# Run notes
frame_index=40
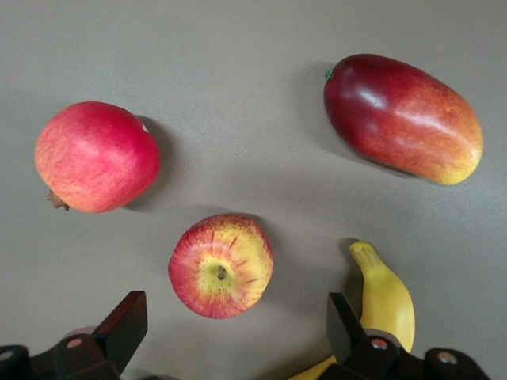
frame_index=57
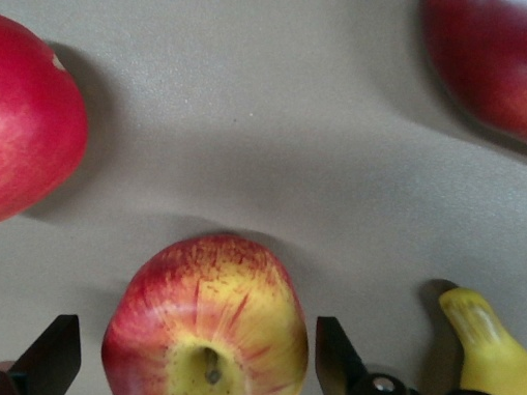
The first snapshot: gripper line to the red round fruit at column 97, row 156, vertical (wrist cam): Up 3.3 in
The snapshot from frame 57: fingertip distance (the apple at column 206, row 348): 1.3 in
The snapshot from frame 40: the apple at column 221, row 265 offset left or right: Left 0.5 in
